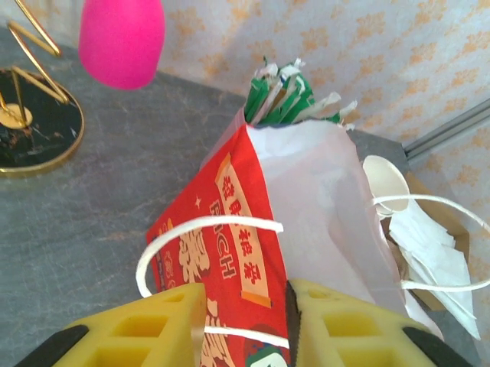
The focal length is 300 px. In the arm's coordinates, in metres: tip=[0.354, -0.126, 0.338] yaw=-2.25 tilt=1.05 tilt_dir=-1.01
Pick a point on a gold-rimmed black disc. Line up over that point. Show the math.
Gold-rimmed black disc: pixel (33, 149)
Going straight down, the gripper lands at: (106, 336)
Gap right in the image: about -0.131 m
Gap up in the image: about 0.204 m
Image right, in the arm's axes = (cos(yaw), sin(yaw)) = (cos(-2.25), sin(-2.25)) = (-0.628, -0.778)
Image up, in the arm's axes = (-sin(yaw), cos(yaw)) = (0.778, -0.628)
Move = gap right * image right + gap up * image up = -0.131 * (-0.628, -0.778) + 0.204 * (0.778, -0.628) = (0.241, -0.026) m
New position = tip + move = (0.354, -0.126) + (0.241, -0.026) = (0.595, -0.152) m
Length of the move = sqrt(0.241^2 + (-0.026)^2) = 0.242 m
Lined up before the move (within 0.02 m)? 0.242 >= 0.02, so no
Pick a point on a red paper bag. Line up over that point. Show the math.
Red paper bag: pixel (235, 259)
Going straight down, the gripper lands at: (106, 336)
Gap right in the image: about 0.051 m
Gap up in the image: about 0.042 m
Image right, in the arm's axes = (cos(yaw), sin(yaw)) = (cos(-2.25), sin(-2.25)) = (-0.628, -0.778)
Image up, in the arm's axes = (-sin(yaw), cos(yaw)) = (0.778, -0.628)
Move = gap right * image right + gap up * image up = 0.051 * (-0.628, -0.778) + 0.042 * (0.778, -0.628) = (0.001, -0.066) m
New position = tip + move = (0.354, -0.126) + (0.001, -0.066) = (0.355, -0.192) m
Length of the move = sqrt(0.001^2 + (-0.066)^2) = 0.066 m
Lined up before the move (within 0.02 m)? 0.066 >= 0.02, so no
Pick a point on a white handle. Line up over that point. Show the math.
White handle: pixel (407, 284)
Going straight down, the gripper lands at: (106, 336)
Gap right in the image: about 0.170 m
Gap up in the image: about 0.028 m
Image right, in the arm's axes = (cos(yaw), sin(yaw)) = (cos(-2.25), sin(-2.25)) = (-0.628, -0.778)
Image up, in the arm's axes = (-sin(yaw), cos(yaw)) = (0.778, -0.628)
Move = gap right * image right + gap up * image up = 0.170 * (-0.628, -0.778) + 0.028 * (0.778, -0.628) = (-0.085, -0.150) m
New position = tip + move = (0.354, -0.126) + (-0.085, -0.150) = (0.269, -0.276) m
Length of the move = sqrt((-0.085)^2 + (-0.150)^2) = 0.172 m
Lined up before the move (within 0.02 m)? 0.172 >= 0.02, so no
